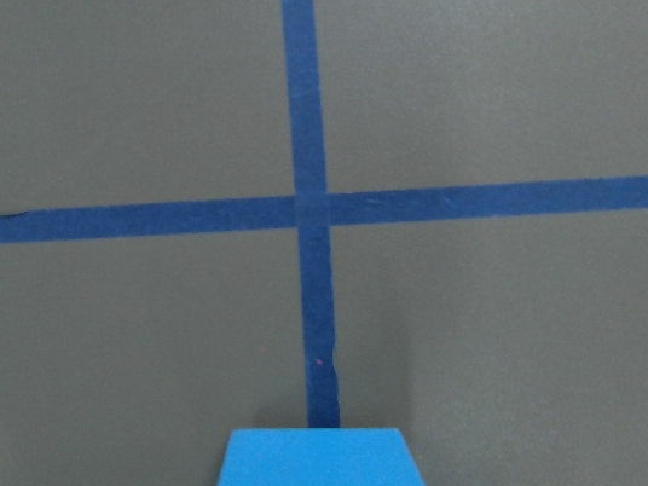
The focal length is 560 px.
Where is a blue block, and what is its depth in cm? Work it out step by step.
Pixel: (285, 473)
Edges: (221, 474), (418, 474)
Apparent span = 418 - 221 = 197 px
Physical span ~ 4.7 cm
Distance from the camera = focal length * physical span / apparent span = 560 * 4.7 / 197 = 13.4 cm
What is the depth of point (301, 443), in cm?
15.0
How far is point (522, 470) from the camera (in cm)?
17.3
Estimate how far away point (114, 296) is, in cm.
17.7
